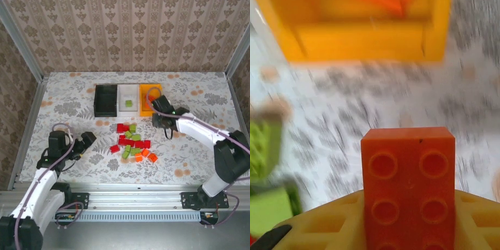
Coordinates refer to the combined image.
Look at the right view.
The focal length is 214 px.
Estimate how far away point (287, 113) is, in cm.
19.2
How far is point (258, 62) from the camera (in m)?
0.198
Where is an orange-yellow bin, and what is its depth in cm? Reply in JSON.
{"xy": [361, 26], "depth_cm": 14.9}
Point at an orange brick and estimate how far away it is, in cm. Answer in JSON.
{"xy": [408, 184], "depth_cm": 7.2}
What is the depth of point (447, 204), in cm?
7.3
